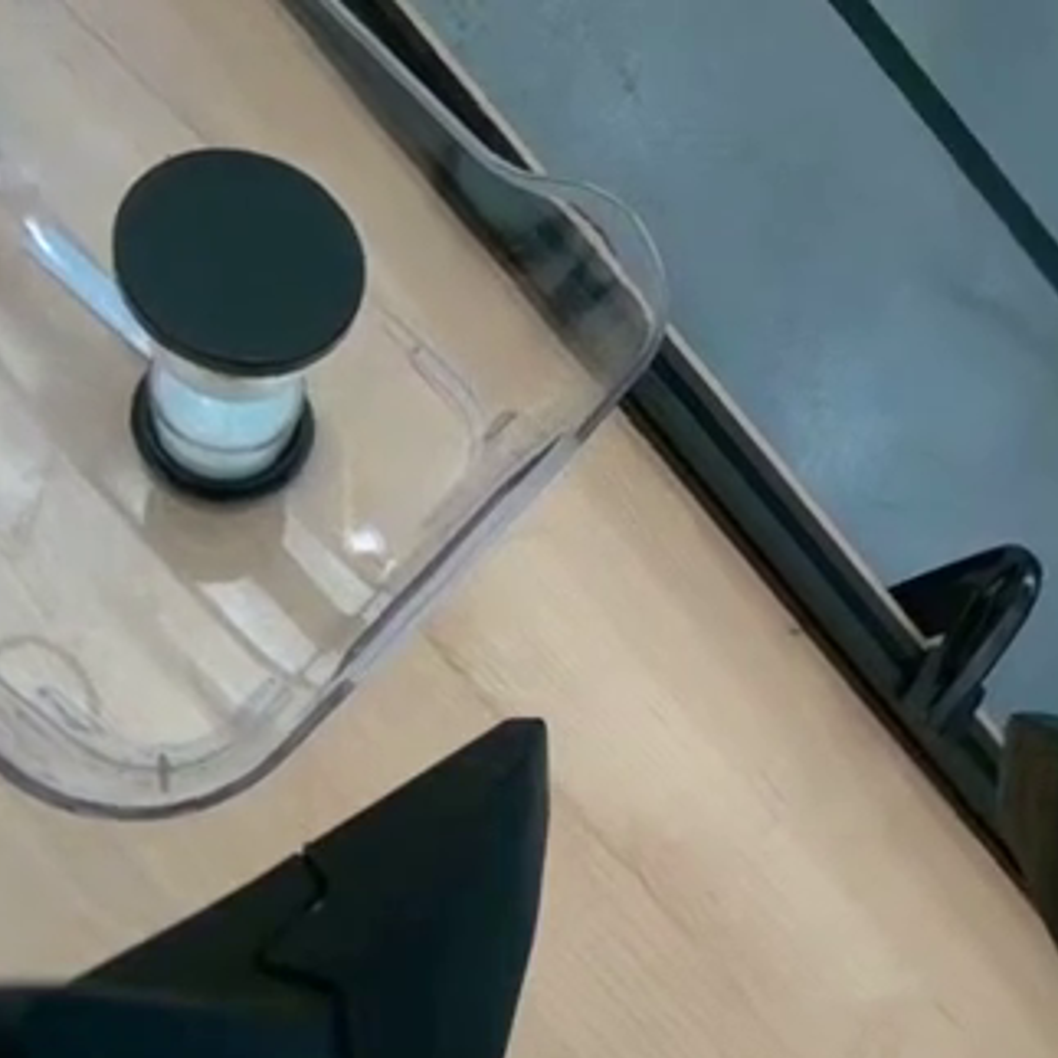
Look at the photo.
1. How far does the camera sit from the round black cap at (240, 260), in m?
around 0.209 m
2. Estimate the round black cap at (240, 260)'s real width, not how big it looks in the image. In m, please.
around 0.045 m
